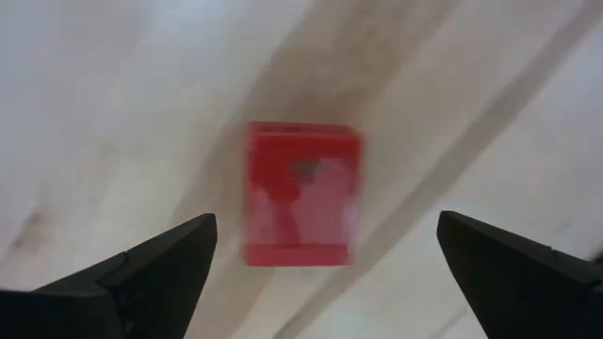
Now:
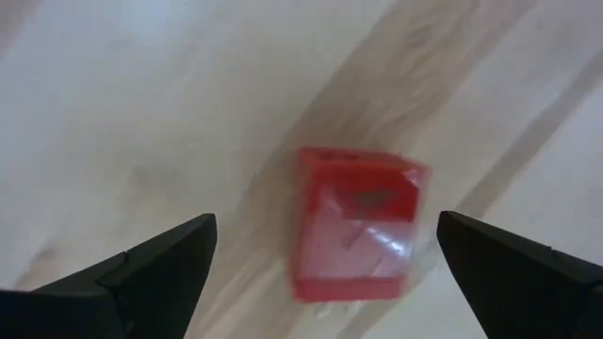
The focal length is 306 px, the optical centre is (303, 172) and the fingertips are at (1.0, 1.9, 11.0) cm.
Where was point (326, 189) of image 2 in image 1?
[266, 159]
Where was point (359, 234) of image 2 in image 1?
[302, 201]
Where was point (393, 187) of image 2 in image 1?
[333, 156]
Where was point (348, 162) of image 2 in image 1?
[288, 134]
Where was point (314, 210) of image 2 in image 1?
[255, 178]
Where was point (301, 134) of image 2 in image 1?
[250, 109]
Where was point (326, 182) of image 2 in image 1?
[265, 152]
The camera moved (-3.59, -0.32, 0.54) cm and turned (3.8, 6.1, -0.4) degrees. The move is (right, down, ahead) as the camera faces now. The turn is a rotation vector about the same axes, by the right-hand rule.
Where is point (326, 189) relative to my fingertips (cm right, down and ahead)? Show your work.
Same point in image 1: (266, 159)
Lens distortion: small
Corrected for the turn = (266, 159) rotated by (-3.8, -6.1, 0.4) degrees = (232, 179)
Shift in x = 232 - 326 = -94 px
Pixels from centre = 232 - 303 = -71 px
Depth = (focal length * move right - pixels from centre * move ahead) / shift = (306 * (-3.59) - (-71) * 0.54) / (-94) = (-1098.54 - (-38.34)) / (-94) = -1060.2 / (-94) = 11.3 cm
Right of the camera = (x - centre x) * depth / focal length = (326 - 303) * 11.3 / 306 = 0.8 cm
Down from the camera = (y - centre y) * depth / focal length = (189 - 172) * 11.3 / 306 = 0.6 cm
From the fingertips = (right, down, depth) - fingertips = (0.8, 0.6, 11.3) - (1.0, 1.9, 11.0) = (-0.2, -1.3, 0.3) cm
Would closing now pinch that exact spot? maybe
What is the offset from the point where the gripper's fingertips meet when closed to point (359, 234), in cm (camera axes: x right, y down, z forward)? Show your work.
Same point in image 1: (302, 201)
Lens distortion: small
Corrected for the turn = (302, 201) rotated by (-3.8, -6.1, 0.4) degrees = (269, 222)
Shift in x = 269 - 359 = -90 px
Pixels from centre = 269 - 303 = -34 px
Depth = (focal length * move right - pixels from centre * move ahead) / shift = (306 * (-3.59) - (-34) * 0.54) / (-90) = (-1098.54 - (-18.36)) / (-90) = -1080.18 / (-90) = 12.0 cm
Right of the camera = (x - centre x) * depth / focal length = (359 - 303) * 12.0 / 306 = 2.2 cm
Down from the camera = (y - centre y) * depth / focal length = (234 - 172) * 12.0 / 306 = 2.4 cm
From the fingertips = (right, down, depth) - fingertips = (2.2, 2.4, 12.0) - (1.0, 1.9, 11.0) = (1.2, 0.5, 1.0) cm
Would closing now pinch that exact spot? maybe
